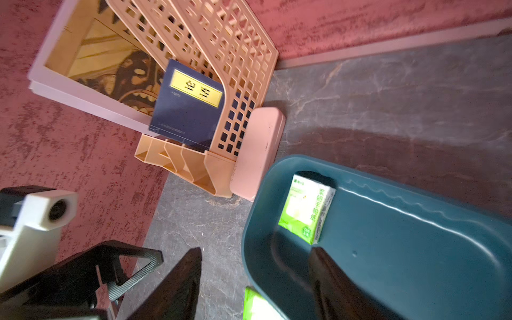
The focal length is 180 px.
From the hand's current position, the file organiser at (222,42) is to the left.
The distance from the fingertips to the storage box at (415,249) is 20 centimetres.
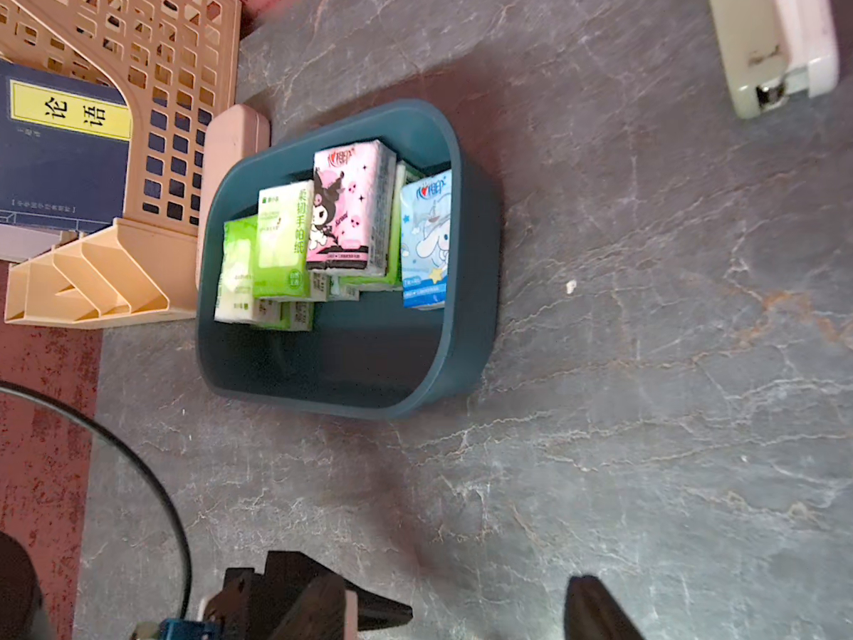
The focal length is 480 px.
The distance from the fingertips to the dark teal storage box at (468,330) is 16 centimetres.
